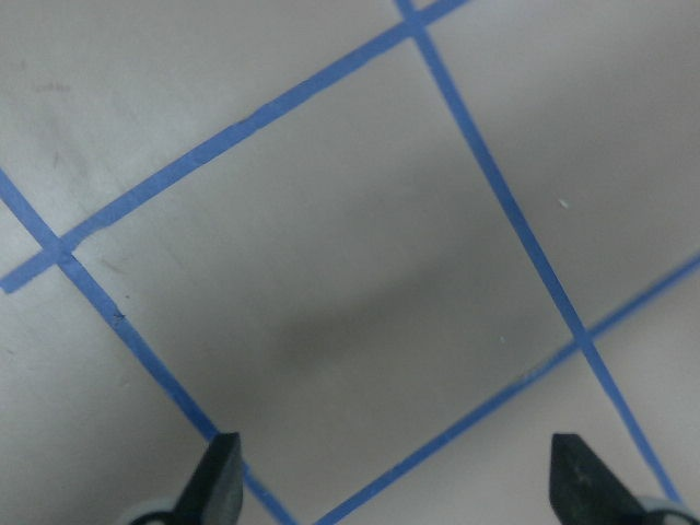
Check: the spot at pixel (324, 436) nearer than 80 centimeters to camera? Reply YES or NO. YES
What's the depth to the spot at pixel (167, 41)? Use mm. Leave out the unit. 300
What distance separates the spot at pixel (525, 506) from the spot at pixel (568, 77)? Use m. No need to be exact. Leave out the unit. 0.31
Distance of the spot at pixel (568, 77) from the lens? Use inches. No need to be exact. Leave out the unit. 13
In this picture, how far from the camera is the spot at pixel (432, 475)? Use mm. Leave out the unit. 364
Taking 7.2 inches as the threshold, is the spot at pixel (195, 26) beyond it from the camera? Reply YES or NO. YES
